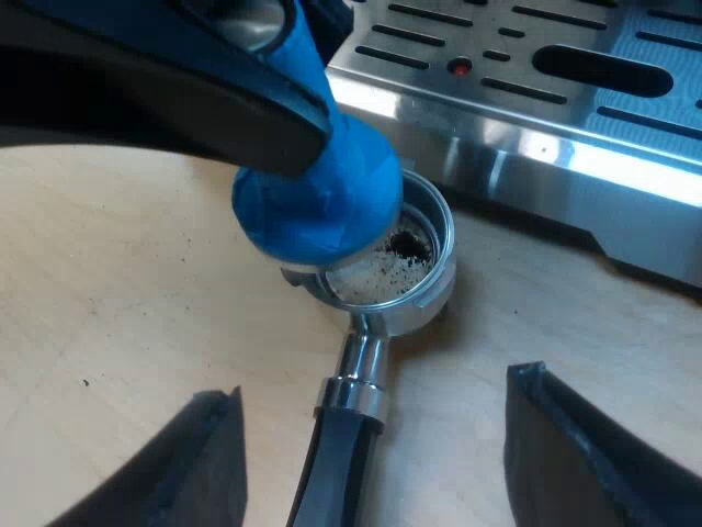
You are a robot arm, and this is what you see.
**Question:** What's the depth of the blue tamper at pixel [318, 203] in this frame?
**Answer:** 17.9 centimetres

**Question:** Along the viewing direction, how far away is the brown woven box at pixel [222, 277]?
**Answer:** no brown woven box in this image

